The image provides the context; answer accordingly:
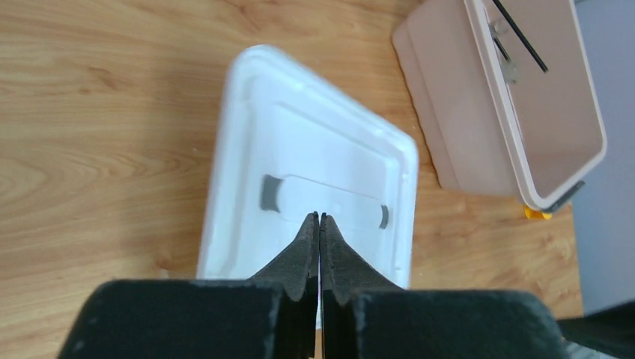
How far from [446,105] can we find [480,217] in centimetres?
22.2

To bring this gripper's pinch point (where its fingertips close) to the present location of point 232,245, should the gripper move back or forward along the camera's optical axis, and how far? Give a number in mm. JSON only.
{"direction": "forward", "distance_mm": 73}

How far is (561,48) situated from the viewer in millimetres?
442

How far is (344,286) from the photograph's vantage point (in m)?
0.07

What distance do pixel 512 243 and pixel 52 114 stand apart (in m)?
0.66

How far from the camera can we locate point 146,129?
30.2 centimetres

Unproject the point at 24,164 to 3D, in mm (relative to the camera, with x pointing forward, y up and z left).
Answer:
(258, 15, 241)

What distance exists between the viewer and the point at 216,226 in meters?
0.21

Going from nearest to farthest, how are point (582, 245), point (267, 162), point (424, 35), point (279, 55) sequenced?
1. point (279, 55)
2. point (267, 162)
3. point (424, 35)
4. point (582, 245)

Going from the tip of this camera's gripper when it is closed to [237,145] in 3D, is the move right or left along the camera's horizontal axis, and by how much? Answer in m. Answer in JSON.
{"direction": "left", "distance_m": 0.057}

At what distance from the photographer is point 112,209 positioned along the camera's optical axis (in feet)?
0.94

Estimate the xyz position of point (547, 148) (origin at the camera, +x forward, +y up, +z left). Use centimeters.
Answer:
(50.0, 5.3, -34.9)

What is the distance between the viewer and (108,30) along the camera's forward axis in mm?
290

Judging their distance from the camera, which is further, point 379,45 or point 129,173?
point 379,45

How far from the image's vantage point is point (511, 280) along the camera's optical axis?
0.56 meters

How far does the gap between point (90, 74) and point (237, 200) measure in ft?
0.62

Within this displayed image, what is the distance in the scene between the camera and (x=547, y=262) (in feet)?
2.05

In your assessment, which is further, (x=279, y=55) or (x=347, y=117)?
(x=347, y=117)

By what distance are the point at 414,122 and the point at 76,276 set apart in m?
0.43

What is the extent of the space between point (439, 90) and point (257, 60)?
0.27m

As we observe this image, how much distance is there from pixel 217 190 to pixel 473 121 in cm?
31.0

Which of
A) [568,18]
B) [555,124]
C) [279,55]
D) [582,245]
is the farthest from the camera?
[582,245]

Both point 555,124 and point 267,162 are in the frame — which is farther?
point 555,124

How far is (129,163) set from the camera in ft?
0.96

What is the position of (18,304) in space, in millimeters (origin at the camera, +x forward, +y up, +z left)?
(252, -96, 240)

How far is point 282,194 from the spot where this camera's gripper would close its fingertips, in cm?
13.2

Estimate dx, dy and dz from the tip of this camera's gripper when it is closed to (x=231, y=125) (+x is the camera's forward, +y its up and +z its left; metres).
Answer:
(0.067, 0.056, 0.060)
